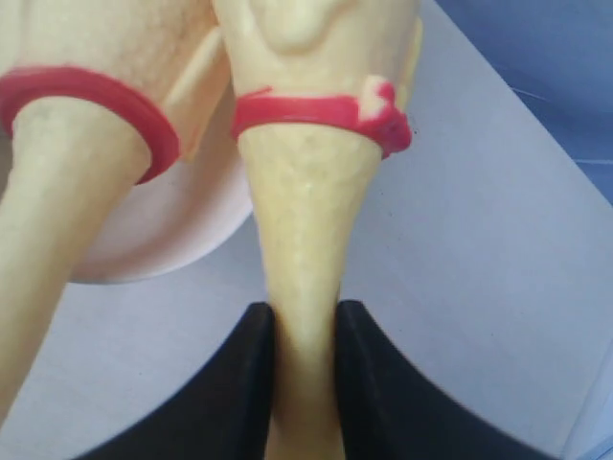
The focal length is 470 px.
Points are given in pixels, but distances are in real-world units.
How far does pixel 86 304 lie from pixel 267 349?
220 mm

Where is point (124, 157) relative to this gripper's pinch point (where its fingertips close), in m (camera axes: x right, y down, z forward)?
(-0.048, -0.046, 0.007)

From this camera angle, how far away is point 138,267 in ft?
0.503

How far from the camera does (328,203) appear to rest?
107mm

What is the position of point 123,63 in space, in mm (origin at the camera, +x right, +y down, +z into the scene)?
(-47, -37, 122)

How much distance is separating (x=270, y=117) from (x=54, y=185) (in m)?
0.057

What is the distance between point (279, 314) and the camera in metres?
0.107

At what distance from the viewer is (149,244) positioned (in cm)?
18.2

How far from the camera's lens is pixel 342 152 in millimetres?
107

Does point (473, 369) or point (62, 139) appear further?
point (473, 369)

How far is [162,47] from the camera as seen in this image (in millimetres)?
126

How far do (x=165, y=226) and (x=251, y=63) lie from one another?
0.363 feet

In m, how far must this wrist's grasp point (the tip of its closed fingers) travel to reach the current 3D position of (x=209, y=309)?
0.209

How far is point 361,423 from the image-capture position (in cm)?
8.3

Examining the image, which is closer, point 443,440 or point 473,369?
point 443,440

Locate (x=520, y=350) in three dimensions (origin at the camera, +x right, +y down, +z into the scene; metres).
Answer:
(0.210, 0.137, 0.465)

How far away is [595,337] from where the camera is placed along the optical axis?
519mm

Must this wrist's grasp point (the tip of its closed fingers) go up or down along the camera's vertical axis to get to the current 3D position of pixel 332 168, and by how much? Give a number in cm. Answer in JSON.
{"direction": "up", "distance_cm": 4.1}

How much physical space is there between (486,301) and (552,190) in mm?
132

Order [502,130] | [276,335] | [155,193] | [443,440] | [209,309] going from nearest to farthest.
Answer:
[443,440] < [276,335] < [155,193] < [209,309] < [502,130]

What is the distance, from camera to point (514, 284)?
453mm

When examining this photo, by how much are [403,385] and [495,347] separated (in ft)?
1.364

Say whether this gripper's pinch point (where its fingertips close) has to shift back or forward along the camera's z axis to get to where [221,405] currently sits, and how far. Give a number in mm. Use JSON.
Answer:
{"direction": "back", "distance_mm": 47}

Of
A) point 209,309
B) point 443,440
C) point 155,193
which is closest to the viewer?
point 443,440

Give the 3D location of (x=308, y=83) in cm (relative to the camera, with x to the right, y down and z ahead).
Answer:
(0.1, -2.8, 10.6)

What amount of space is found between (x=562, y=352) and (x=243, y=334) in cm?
50.2

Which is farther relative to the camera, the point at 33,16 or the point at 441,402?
the point at 33,16
